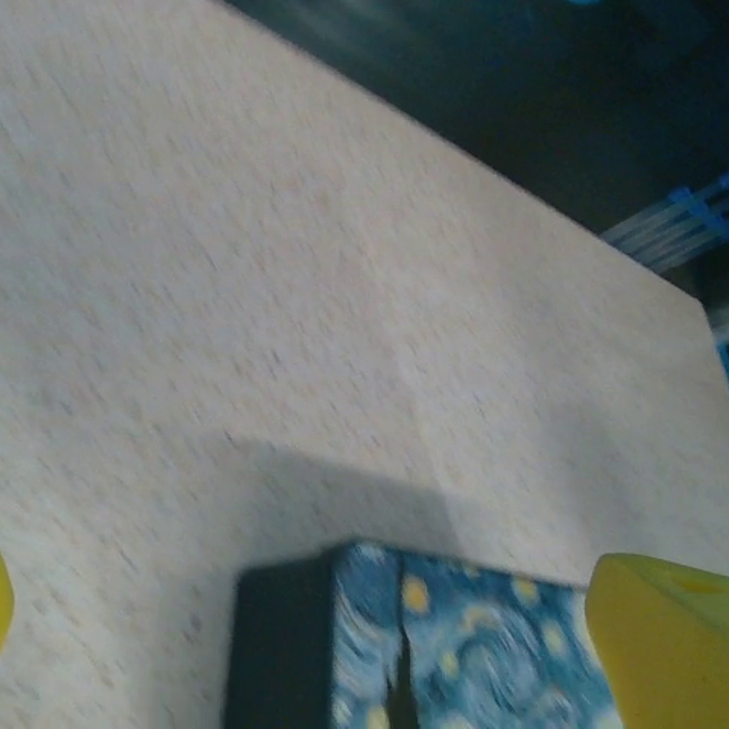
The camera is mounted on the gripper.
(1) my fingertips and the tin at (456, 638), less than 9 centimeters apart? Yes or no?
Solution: no
